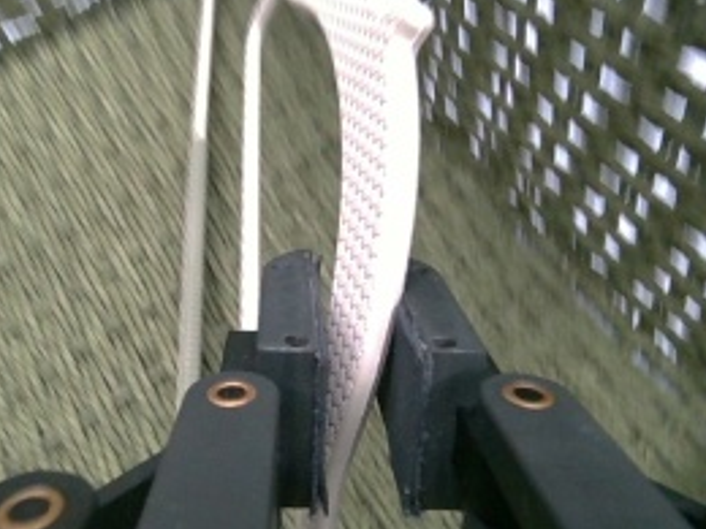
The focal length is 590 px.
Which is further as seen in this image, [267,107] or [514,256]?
[267,107]

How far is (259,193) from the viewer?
226 mm

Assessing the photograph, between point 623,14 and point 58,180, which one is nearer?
point 623,14

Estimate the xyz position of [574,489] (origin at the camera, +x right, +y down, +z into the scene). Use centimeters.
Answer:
(2.1, 2.1, 5.8)

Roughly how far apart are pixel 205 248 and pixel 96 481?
8.8cm

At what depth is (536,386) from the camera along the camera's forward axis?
0.245 ft

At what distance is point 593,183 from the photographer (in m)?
0.180

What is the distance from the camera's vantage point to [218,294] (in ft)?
0.678

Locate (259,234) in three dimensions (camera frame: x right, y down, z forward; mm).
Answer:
(-35, -11, 218)

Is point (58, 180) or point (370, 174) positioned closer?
point (370, 174)

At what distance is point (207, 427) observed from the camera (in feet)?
0.211

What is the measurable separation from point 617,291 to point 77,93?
228 mm

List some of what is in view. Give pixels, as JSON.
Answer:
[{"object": "whitish dot-textured hanger", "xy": [367, 147]}]

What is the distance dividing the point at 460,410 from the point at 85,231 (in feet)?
0.603

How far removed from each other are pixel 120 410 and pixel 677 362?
17.8 cm

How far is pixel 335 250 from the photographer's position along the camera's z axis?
0.704ft

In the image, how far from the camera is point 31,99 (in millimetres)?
247

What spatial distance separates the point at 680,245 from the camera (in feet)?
0.546
